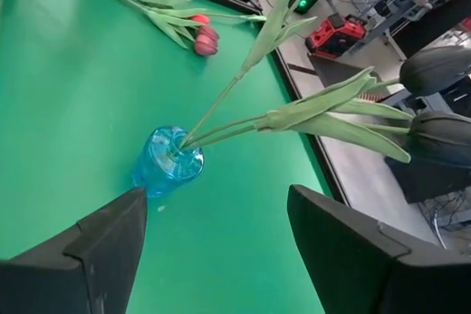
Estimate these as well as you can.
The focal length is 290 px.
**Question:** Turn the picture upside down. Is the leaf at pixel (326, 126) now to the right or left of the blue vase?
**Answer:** left

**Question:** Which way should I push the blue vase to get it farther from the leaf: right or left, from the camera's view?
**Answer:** left

